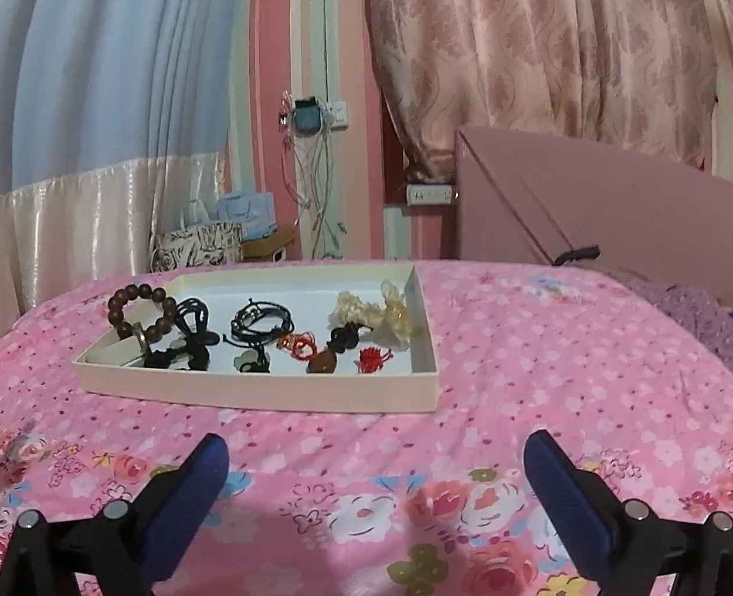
Find a pink headboard. Give the pixel, then the depth in millimeters.

(625, 207), 968 millimetres

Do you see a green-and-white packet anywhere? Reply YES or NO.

NO

camera to the red knot seen at (370, 359) distance pls
Answer in millimeters. No need to be exact.

290 millimetres or so.

Give a pixel on the shallow cream tray, and its distance along the optical axis in millimeters.

(262, 393), 244 millimetres

Can you see a brown pendant? Reply YES or NO.

YES

If you measured straight from the point at (176, 402) to the point at (216, 117) with a ruler, what would you get (millimeters)? No need to be exact.

I'd say 1147 millimetres.

